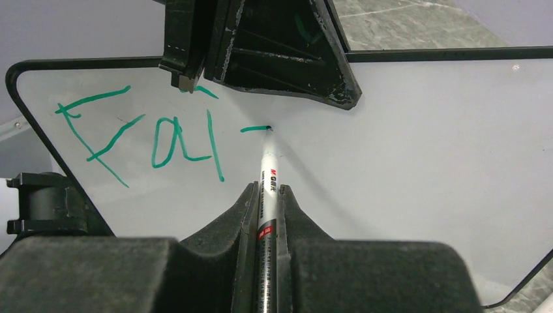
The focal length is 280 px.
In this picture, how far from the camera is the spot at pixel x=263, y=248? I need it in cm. Roughly 11.3cm.
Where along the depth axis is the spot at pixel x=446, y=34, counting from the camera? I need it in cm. Roughly 53.0cm.
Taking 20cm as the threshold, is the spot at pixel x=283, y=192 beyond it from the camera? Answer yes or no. No.
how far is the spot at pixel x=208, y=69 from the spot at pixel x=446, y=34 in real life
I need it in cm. Roughly 55.7cm.
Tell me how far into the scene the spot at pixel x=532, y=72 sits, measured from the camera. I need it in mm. Roughly 154mm.
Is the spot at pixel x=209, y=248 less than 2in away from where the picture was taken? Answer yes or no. No.
